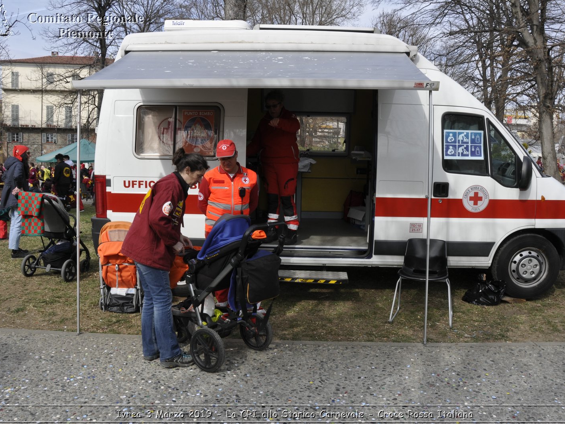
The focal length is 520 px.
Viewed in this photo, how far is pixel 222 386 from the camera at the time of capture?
3.96m

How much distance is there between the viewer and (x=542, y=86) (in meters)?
16.0

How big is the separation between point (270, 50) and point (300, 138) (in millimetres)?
2380

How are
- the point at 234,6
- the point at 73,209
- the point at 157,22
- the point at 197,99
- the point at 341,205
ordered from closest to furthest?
1. the point at 197,99
2. the point at 341,205
3. the point at 234,6
4. the point at 73,209
5. the point at 157,22

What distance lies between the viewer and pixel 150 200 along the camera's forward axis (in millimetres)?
4047

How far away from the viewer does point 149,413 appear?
141 inches

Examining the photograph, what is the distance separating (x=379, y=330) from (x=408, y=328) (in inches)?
12.4

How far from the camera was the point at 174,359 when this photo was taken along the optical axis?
14.0ft

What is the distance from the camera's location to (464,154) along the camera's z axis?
608 cm

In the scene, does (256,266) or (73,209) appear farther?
(73,209)

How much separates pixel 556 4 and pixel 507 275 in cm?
1358

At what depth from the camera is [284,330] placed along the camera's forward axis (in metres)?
5.24

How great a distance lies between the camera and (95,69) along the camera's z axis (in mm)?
21168

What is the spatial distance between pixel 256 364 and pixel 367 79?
2668 mm

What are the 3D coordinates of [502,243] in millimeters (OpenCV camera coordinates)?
(2673, 379, 6220)

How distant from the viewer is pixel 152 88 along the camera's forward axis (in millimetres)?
5466

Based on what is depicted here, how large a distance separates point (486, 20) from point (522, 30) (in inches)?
125

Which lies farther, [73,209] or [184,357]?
[73,209]

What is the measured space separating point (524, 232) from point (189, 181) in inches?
168

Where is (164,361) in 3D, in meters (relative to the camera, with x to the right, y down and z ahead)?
(-0.97, 1.23, 4.26)

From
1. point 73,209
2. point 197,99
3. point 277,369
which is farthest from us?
point 73,209

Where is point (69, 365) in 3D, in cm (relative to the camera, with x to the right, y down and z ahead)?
(-177, 127, 434)

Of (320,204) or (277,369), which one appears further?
(320,204)
